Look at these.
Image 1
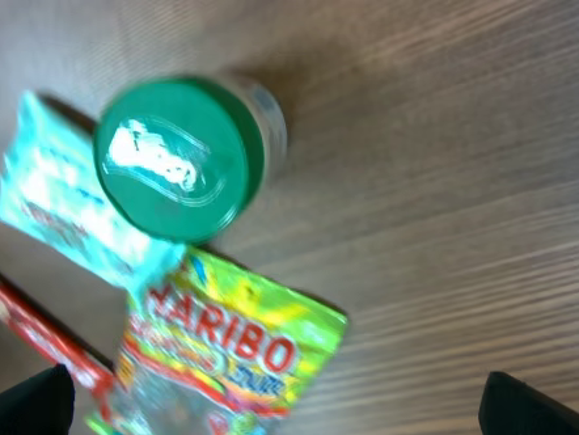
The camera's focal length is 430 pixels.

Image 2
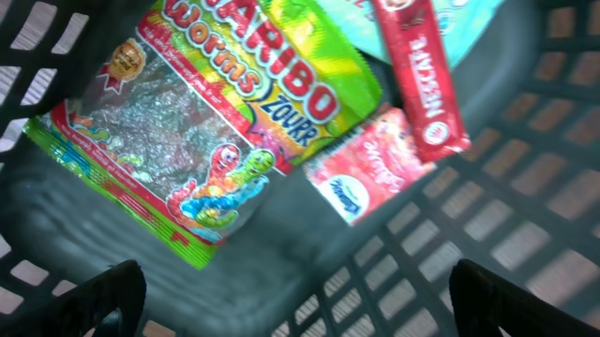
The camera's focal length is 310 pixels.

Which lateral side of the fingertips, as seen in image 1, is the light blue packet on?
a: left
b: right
a
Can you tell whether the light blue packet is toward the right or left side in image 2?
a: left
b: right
b
